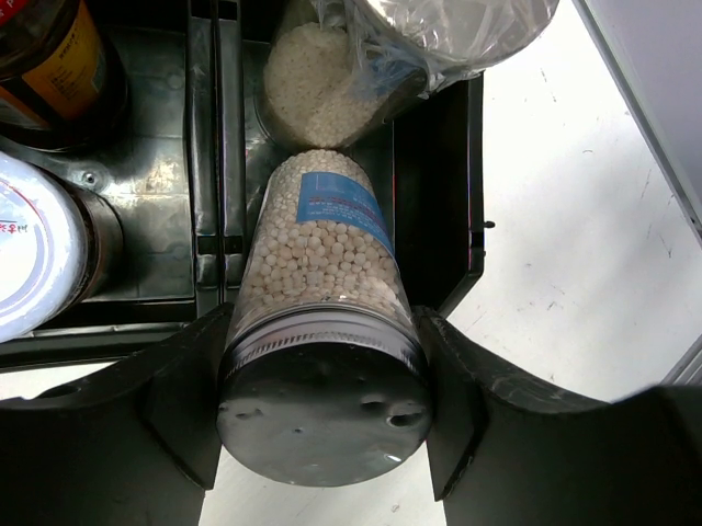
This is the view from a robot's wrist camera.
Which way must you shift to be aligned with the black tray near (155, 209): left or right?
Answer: Left, I think.
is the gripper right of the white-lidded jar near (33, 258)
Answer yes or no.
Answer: yes
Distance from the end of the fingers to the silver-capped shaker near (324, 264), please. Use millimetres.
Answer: approx 34mm
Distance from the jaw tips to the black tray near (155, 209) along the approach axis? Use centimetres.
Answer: Around 8.7cm forward.
